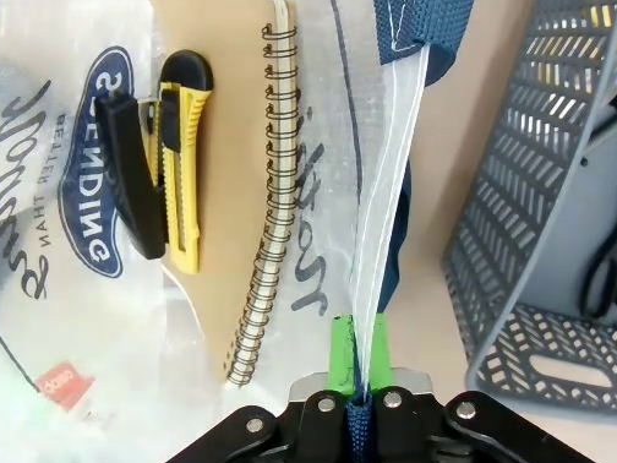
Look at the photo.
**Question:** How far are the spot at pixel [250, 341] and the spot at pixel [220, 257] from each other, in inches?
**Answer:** 1.6 in.

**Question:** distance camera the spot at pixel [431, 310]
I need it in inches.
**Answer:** 13.5 in.

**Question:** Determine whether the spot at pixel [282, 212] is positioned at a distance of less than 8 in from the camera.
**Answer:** Yep.

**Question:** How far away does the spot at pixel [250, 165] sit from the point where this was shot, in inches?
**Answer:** 6.2 in.

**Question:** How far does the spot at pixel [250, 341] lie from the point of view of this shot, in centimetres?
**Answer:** 17.9 cm.

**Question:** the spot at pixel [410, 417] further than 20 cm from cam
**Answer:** Nope.

